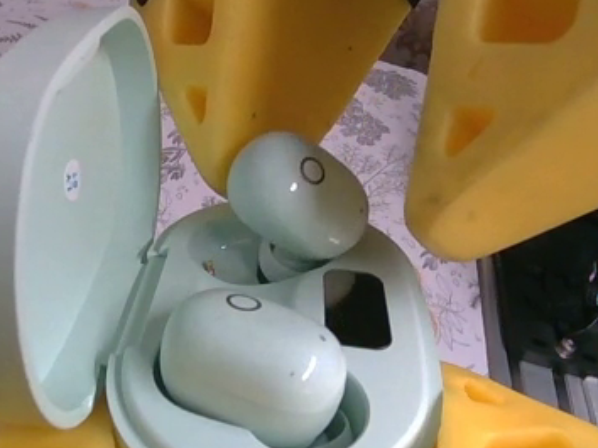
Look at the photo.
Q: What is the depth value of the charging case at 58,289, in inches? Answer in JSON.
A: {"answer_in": 2.8}
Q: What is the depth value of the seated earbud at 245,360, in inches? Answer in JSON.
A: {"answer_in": 2.7}
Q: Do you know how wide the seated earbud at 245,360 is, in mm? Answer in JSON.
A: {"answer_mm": 13}
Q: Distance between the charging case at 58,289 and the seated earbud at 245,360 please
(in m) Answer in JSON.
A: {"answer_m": 0.022}
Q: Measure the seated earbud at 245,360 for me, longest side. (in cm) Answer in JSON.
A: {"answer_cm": 2.1}
